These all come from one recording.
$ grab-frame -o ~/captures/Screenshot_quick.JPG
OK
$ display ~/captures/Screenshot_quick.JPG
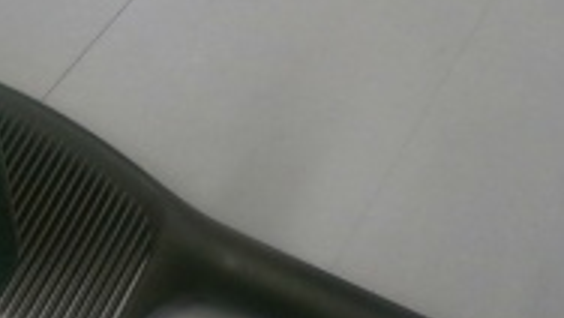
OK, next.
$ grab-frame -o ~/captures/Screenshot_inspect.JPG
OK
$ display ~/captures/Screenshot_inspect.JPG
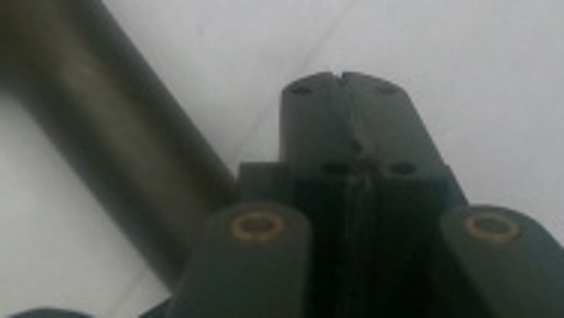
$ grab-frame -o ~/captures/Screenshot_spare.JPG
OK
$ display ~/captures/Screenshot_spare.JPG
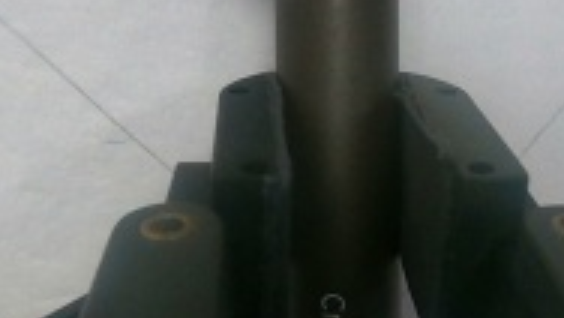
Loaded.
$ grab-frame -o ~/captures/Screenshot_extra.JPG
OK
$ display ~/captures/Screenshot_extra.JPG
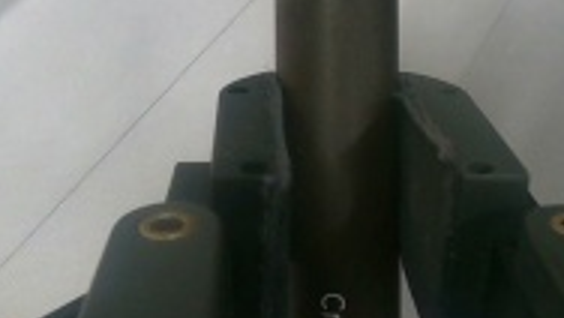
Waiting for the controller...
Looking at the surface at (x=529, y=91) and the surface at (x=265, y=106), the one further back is the surface at (x=529, y=91).
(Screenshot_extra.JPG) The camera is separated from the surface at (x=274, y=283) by 3.2in.
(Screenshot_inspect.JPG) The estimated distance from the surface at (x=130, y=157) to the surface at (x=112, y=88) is 0.4in.
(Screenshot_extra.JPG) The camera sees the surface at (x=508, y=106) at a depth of 10.2in.
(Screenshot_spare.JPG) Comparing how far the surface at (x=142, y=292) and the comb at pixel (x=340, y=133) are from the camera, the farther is the comb at pixel (x=340, y=133).
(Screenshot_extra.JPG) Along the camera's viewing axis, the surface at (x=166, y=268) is 2.8in out.
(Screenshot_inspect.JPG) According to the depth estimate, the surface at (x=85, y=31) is 3.8in from the camera.
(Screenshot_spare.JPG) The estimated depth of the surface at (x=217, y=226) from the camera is 3.1in.
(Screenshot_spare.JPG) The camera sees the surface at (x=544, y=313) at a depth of 2.8in.
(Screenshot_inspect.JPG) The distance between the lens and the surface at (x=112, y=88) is 3.7in.
